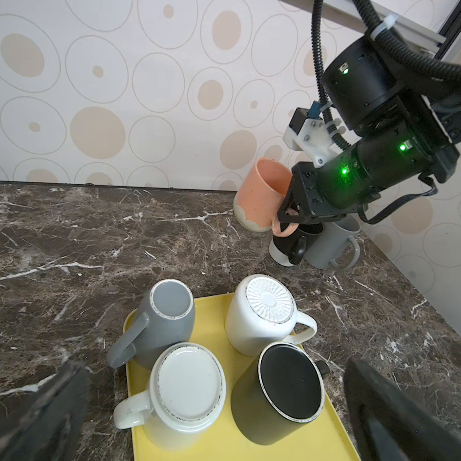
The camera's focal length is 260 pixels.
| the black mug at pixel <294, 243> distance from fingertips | 43.8 cm. |
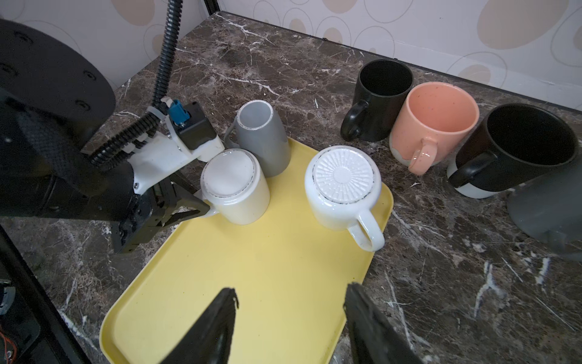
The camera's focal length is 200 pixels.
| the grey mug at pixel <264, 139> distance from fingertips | 21.9 cm. |
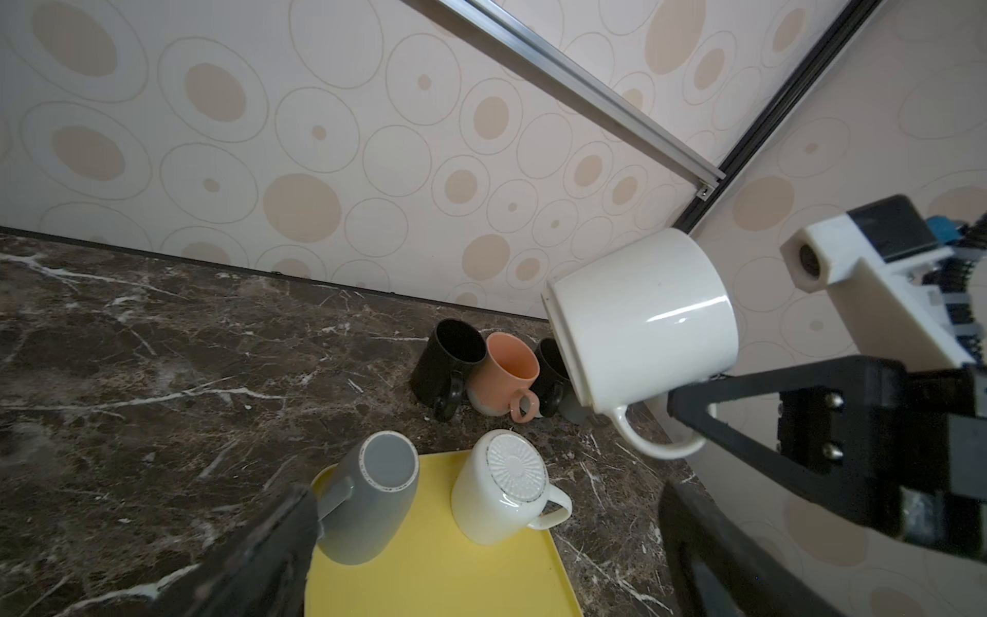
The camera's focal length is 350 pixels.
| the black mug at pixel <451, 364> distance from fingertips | 35.6 cm. |
